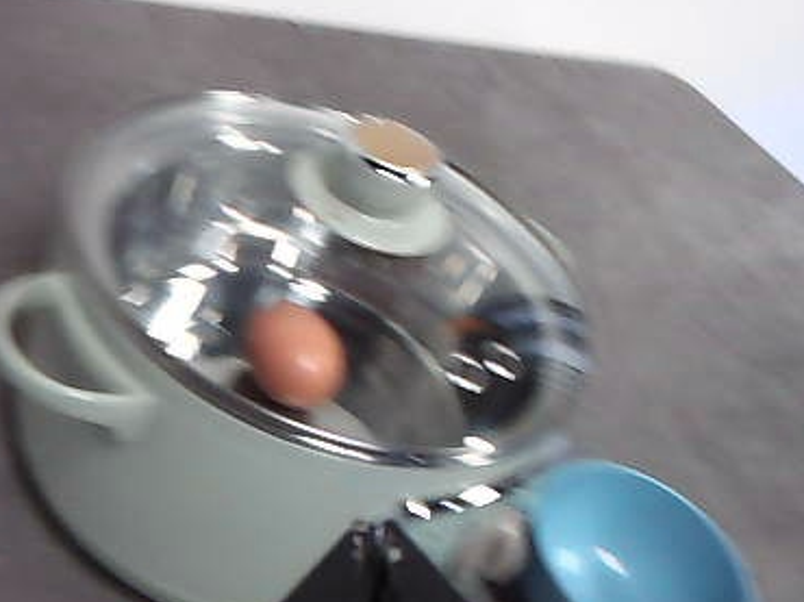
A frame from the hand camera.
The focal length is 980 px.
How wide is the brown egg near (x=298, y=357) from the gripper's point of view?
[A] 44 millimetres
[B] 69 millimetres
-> A
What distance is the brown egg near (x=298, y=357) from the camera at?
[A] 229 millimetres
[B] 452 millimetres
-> B
